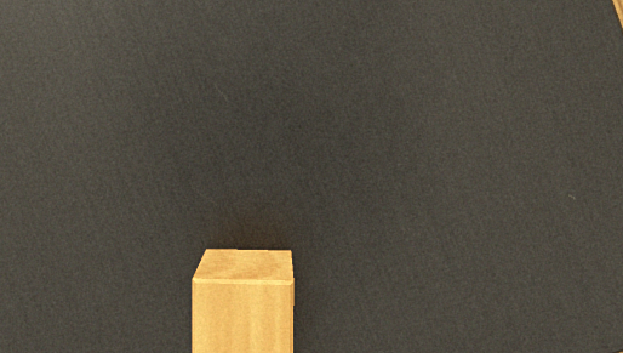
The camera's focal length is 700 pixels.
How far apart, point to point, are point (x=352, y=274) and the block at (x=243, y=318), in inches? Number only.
2.5
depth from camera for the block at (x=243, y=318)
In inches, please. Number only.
9.0
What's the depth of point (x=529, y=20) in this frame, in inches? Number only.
10.6
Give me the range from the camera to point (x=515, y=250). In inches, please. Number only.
11.0
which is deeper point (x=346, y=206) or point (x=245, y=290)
point (x=346, y=206)
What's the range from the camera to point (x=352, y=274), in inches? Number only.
10.9
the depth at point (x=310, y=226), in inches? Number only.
10.8
